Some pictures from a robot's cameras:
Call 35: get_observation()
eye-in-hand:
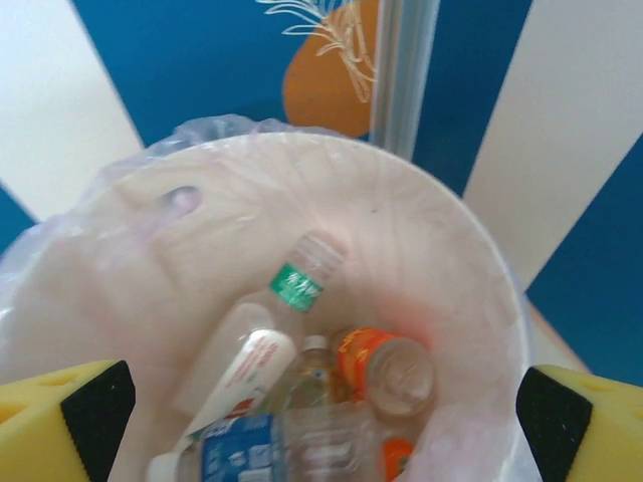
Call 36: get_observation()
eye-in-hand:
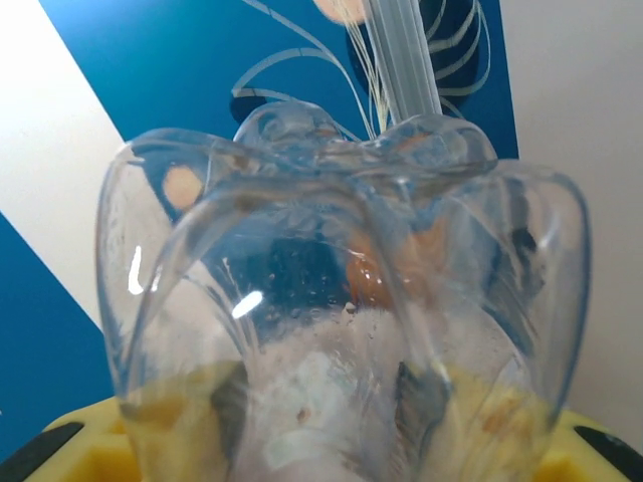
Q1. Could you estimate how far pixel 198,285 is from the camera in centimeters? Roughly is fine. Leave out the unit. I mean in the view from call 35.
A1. 34

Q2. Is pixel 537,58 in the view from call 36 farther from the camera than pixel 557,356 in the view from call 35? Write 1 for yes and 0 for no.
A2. 0

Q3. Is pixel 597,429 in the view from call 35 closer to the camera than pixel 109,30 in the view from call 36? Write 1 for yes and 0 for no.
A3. 1

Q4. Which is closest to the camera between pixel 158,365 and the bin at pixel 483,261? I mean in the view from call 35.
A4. bin at pixel 483,261

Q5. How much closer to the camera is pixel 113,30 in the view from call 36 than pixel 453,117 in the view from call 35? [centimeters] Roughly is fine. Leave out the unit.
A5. 6

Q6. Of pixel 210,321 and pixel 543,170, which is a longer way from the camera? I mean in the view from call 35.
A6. pixel 210,321

